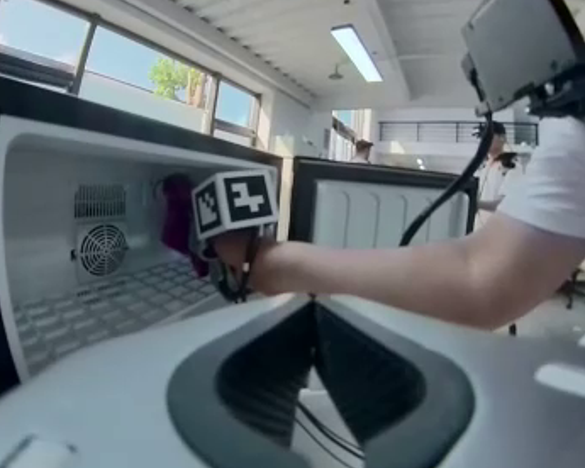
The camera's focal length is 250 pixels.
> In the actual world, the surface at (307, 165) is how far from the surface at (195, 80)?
Close to 3.18 m.
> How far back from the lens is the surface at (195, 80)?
I'd estimate 2.70 m.
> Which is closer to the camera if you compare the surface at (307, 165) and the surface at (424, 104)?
Closer: the surface at (307, 165)
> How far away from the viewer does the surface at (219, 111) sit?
3.11 m or so.
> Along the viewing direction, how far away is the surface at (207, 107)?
Close to 2.95 m.
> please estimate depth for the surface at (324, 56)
I'd estimate 2.73 m.
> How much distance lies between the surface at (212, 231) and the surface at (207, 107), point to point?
That's roughly 3.29 m.
